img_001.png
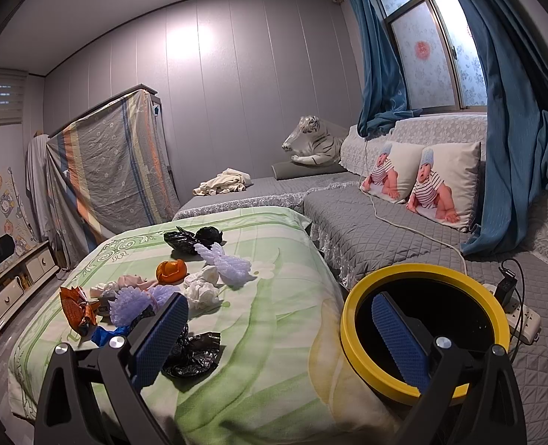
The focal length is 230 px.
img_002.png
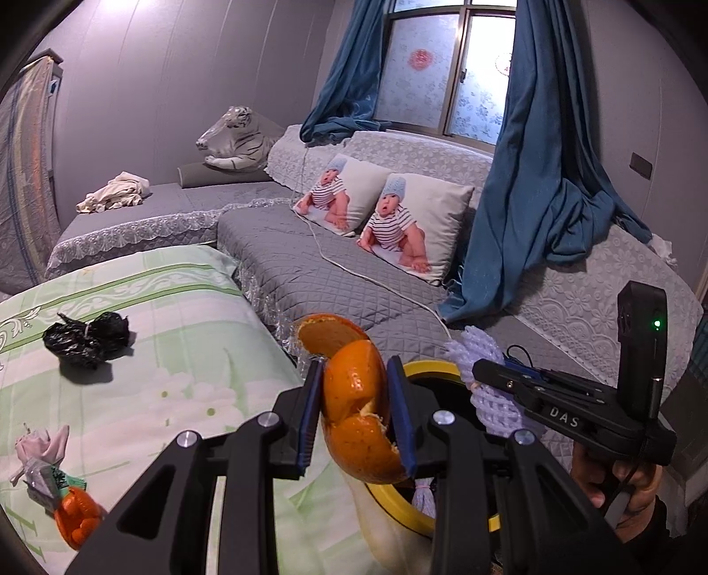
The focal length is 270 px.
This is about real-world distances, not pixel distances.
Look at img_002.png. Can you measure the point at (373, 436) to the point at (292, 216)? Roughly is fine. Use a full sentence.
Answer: As the crow flies, the point at (373, 436) to the point at (292, 216) is 125 cm.
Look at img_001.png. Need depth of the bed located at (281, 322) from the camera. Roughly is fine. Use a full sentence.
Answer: The bed located at (281, 322) has a depth from the camera of 27 cm.
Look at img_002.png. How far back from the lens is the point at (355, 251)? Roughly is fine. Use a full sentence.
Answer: Seen from the camera, the point at (355, 251) lies at a depth of 101 cm.
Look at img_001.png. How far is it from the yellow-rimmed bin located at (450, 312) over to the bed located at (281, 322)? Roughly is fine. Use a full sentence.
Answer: From the yellow-rimmed bin located at (450, 312) to the bed located at (281, 322) it is 31 cm.
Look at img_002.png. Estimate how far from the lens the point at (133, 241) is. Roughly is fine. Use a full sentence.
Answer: Along the camera's viewing axis, the point at (133, 241) is 93 cm out.
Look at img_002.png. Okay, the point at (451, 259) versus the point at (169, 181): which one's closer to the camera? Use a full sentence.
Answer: The nearer to the camera, of the point at (451, 259) and the point at (169, 181), is the point at (451, 259).
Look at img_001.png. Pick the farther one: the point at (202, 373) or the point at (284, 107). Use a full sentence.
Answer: Of the two, the point at (202, 373) and the point at (284, 107), the farther is the point at (284, 107).
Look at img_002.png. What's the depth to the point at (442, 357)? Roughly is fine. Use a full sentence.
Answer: From the lens, the point at (442, 357) is about 58 cm away.
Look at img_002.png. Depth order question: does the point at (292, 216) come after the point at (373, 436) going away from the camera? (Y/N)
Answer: Y
